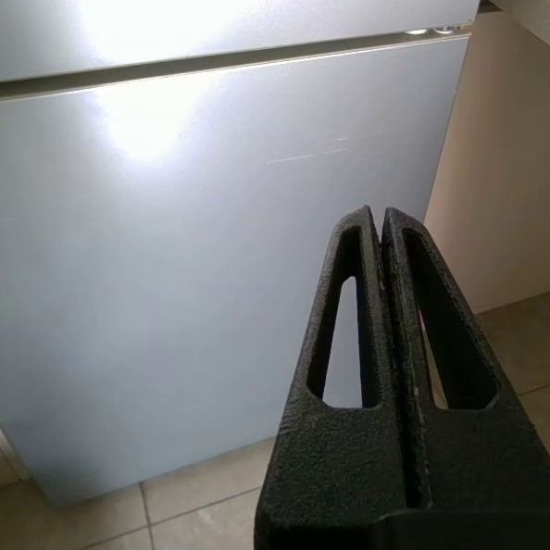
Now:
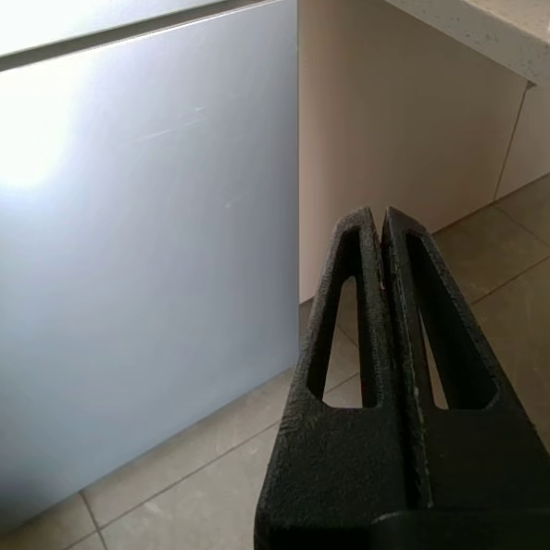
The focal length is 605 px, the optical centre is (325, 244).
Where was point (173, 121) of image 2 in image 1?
[312, 148]
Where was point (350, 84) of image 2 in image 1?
[496, 131]
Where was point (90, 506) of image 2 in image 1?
[146, 499]
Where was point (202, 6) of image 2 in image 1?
[369, 35]
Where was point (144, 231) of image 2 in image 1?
[259, 250]
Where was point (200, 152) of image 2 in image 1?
[332, 181]
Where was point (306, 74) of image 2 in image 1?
[453, 114]
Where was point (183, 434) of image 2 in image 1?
[248, 448]
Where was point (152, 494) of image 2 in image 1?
[207, 503]
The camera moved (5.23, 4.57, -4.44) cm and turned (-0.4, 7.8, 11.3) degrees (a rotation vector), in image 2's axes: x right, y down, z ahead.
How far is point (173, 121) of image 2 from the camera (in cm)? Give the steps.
Match in image 1: (312, 148)
Lens distortion: small
With the camera's turn undone = (312, 148) rotated by (0.4, -7.8, -11.3) degrees = (210, 155)
Parallax in x = 210 − 173 = 37 px
Pixels from centre = 210 − 325 = -115 px
Depth = (focal length × move right − pixels from centre × move ahead) / parallax = (605 × 5.23 − (-115) × (-4.44)) / 37 = (3164.15 − 510.6) / 37 = 2653.55 / 37 = 71.7 cm
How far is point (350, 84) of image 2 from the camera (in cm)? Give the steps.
Match in image 1: (496, 131)
Lens distortion: small
With the camera's turn undone = (496, 131) rotated by (0.4, -7.8, -11.3) degrees = (386, 107)
Parallax in x = 386 − 350 = 36 px
Pixels from centre = 386 − 325 = 61 px
Depth = (focal length × move right − pixels from centre × move ahead) / parallax = (605 × 5.23 − 61 × (-4.44)) / 36 = (3164.15 − (-270.84)) / 36 = 3434.99 / 36 = 95.4 cm
